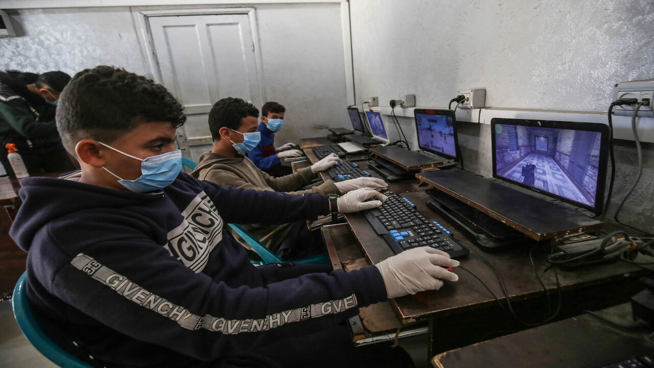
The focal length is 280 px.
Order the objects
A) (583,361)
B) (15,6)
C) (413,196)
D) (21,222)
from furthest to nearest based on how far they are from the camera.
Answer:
1. (15,6)
2. (413,196)
3. (21,222)
4. (583,361)

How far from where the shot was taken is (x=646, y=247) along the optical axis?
25.3 inches

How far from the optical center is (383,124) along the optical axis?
2.20 m

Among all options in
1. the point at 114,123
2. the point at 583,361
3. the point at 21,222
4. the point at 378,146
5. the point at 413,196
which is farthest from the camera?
the point at 378,146

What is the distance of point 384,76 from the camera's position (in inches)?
100.0

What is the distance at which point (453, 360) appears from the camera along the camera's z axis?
452 millimetres

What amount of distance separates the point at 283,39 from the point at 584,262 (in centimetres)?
371

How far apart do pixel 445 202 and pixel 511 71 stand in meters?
0.62

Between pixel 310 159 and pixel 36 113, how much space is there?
7.62ft

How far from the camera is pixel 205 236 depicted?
34.0 inches

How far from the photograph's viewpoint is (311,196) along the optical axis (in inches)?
49.5

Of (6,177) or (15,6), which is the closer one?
(6,177)

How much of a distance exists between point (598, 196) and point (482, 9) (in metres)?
0.98

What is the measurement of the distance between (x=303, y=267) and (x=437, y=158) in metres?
0.92

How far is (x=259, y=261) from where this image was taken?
137 cm

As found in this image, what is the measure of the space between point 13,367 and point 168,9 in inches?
137

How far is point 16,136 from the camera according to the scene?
7.50 feet

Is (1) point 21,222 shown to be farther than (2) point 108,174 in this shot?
No

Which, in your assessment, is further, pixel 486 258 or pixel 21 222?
pixel 486 258

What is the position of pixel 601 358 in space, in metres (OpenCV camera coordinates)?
(0.44, 0.28, 0.44)

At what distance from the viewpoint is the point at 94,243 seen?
1.69ft

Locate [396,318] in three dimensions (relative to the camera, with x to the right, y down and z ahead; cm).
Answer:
(17, 33, 68)

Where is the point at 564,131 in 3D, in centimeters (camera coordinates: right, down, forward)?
(63, -14, 73)
